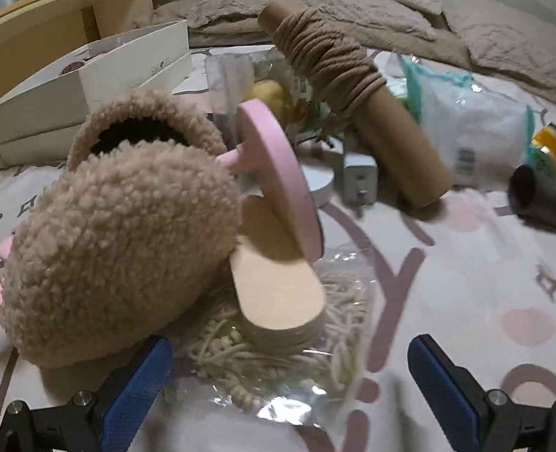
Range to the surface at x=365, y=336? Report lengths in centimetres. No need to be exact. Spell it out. Thirteen centimetres.
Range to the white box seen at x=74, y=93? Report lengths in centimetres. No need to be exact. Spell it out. Twenty-three centimetres.
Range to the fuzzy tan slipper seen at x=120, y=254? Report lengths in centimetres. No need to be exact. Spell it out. Eight centimetres.
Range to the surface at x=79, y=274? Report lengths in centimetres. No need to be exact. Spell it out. Seven centimetres.
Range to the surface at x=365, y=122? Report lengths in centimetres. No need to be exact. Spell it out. Eighteen centimetres.
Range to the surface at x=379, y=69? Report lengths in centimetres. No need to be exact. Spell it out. Forty-five centimetres.
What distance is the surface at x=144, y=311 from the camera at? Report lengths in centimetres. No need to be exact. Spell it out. Ten centimetres.
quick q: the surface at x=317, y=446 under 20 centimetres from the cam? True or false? True.
